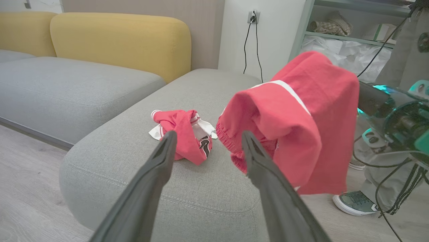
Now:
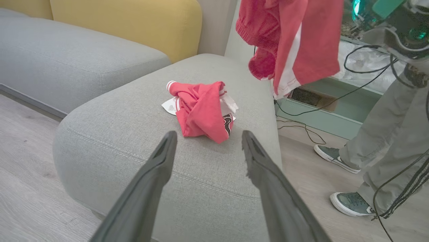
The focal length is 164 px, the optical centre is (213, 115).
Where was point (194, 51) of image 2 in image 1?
[188, 68]
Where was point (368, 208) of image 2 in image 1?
[372, 206]
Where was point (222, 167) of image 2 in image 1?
[202, 186]
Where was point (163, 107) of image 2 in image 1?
[150, 134]
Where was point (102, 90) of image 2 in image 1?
[101, 120]
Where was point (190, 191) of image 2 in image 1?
[174, 211]
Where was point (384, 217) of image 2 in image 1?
[391, 213]
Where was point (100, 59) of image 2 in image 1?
[97, 92]
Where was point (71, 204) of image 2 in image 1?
[82, 229]
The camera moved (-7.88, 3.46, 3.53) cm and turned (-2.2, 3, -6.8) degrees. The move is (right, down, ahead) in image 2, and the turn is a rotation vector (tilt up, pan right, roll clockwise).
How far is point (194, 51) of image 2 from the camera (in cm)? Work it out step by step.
Match in image 1: (188, 68)
Lens distortion: small
Without the rotation = (188, 68) rotated by (2.2, -3, 6.8) degrees = (185, 57)
Disparity in x = 185 - 194 = -9 px, too small to triangulate
Estimated depth ≈ 119.8 cm
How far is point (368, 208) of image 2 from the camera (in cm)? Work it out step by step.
Match in image 1: (372, 206)
Lens distortion: too large to triangulate
Estimated depth ≈ 67.4 cm
